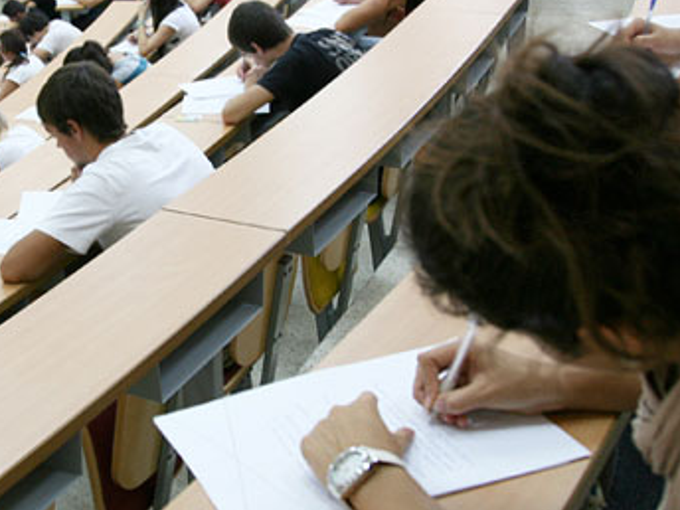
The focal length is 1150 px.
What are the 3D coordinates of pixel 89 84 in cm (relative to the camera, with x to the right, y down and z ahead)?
(-68, -47, 308)

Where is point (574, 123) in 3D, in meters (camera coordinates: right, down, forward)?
(0.21, -0.12, 1.11)

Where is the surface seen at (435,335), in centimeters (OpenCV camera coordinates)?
(15, 13, 189)

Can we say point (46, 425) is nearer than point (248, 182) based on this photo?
Yes

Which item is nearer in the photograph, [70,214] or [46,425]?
[46,425]

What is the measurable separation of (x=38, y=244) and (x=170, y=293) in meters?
0.64

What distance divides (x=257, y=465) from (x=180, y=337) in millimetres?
716

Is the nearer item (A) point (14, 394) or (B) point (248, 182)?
(A) point (14, 394)

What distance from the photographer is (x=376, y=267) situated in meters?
3.97

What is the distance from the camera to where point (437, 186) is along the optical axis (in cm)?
114

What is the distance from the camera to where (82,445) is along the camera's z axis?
2151mm

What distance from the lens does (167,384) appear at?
236 cm

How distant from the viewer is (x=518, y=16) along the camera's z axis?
485cm

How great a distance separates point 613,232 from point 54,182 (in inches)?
115

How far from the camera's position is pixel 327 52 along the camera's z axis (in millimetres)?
3973

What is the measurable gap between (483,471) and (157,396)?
3.04 ft

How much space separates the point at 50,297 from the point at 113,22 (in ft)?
22.1

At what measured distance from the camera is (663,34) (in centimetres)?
286

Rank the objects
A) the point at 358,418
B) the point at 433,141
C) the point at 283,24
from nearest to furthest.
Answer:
the point at 433,141 → the point at 358,418 → the point at 283,24

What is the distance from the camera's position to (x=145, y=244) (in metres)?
2.55

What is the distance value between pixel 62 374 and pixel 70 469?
20 cm

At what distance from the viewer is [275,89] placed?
3.94 metres

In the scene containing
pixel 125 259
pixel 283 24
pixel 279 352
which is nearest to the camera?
pixel 125 259
